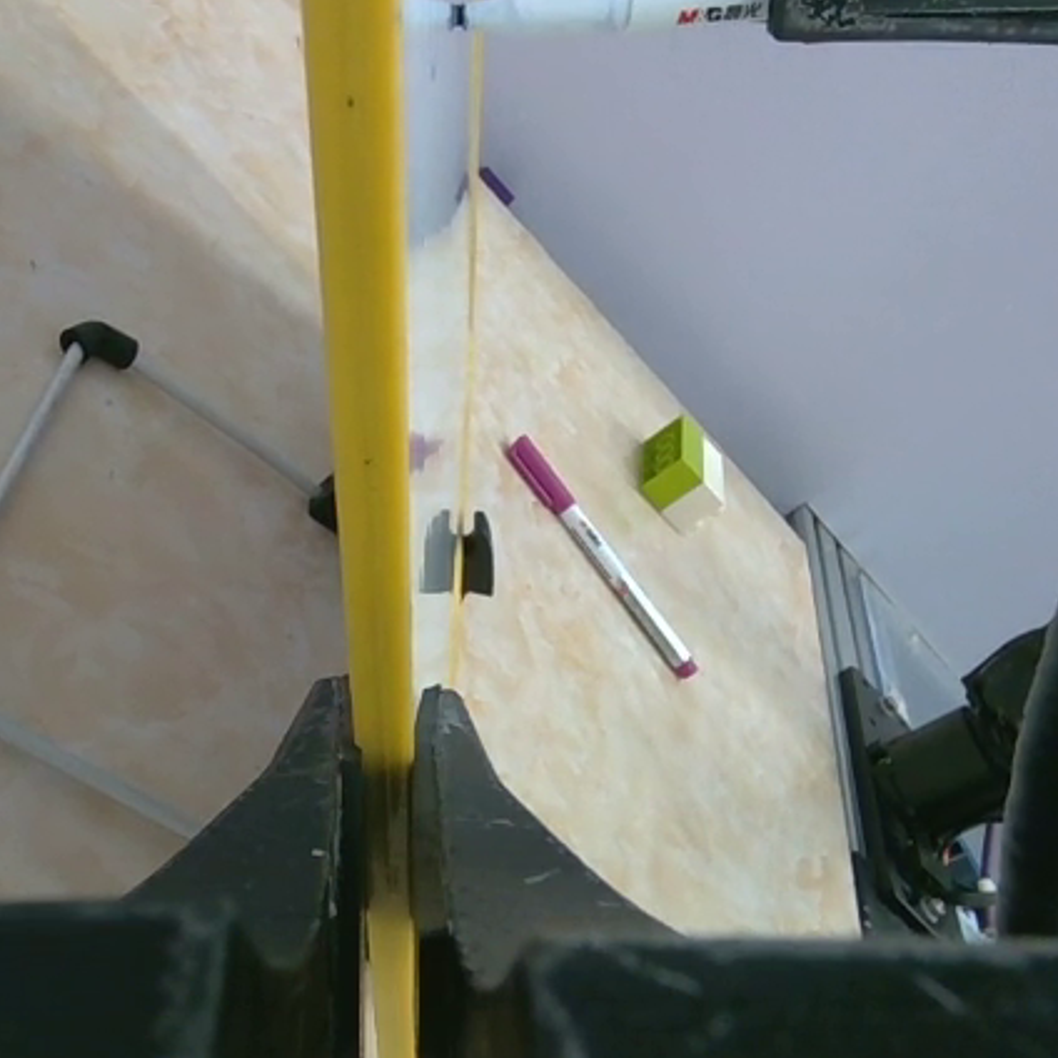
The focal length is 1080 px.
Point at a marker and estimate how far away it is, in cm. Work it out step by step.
Pixel: (527, 457)
Edges: (514, 443), (688, 674)
Apparent size = sqrt((688 - 514)^2 + (674 - 443)^2) = 289 px
True size ≈ 14.1 cm
Depth = focal length * true size / apparent size = 1080 * 14.1 / 289 = 52.7 cm
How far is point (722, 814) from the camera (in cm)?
47.9
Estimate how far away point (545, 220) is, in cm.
81.7
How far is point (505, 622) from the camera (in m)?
0.437
